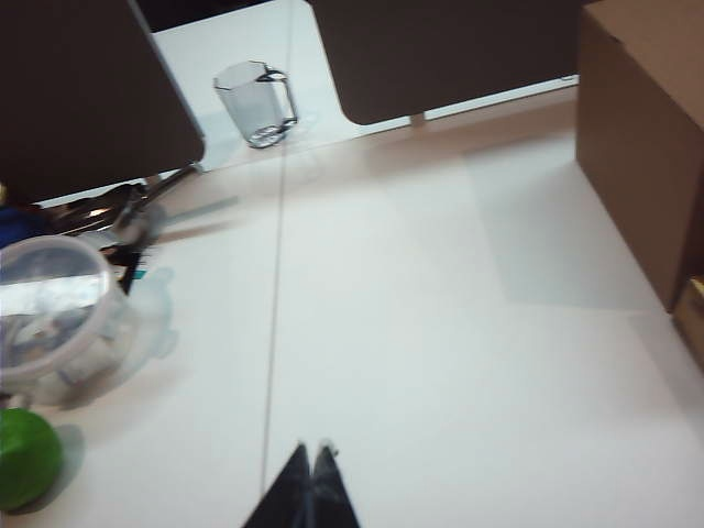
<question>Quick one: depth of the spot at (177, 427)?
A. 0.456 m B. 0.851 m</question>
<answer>A. 0.456 m</answer>
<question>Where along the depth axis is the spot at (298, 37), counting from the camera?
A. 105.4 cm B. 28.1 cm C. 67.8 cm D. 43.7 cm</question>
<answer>A. 105.4 cm</answer>
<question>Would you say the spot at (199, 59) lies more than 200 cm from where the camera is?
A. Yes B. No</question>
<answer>B. No</answer>
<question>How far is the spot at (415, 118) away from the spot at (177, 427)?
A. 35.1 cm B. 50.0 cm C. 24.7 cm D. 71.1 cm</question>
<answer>B. 50.0 cm</answer>
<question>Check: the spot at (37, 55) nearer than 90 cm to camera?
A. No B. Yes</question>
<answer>B. Yes</answer>
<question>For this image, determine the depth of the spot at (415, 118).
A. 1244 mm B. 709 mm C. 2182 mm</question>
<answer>B. 709 mm</answer>
